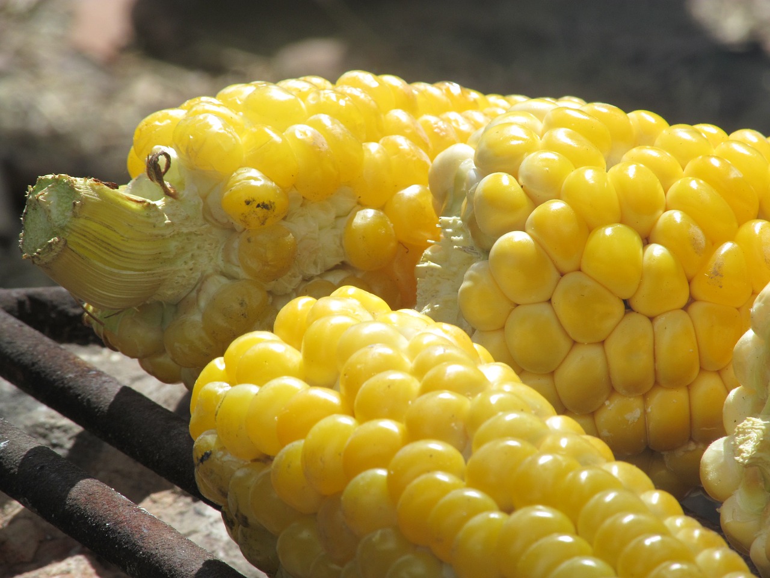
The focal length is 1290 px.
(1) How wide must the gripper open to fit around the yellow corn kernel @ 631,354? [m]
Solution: Maybe 0.007 meters.
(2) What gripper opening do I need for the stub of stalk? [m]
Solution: Looks like 0.021 meters.
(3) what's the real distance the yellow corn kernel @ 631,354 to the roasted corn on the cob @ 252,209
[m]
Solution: Approximately 0.062 meters.
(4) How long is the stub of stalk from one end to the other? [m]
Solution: Roughly 0.030 meters at its longest.
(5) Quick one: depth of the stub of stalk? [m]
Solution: Roughly 0.198 meters.
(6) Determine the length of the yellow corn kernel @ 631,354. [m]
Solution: 0.012 meters end to end.
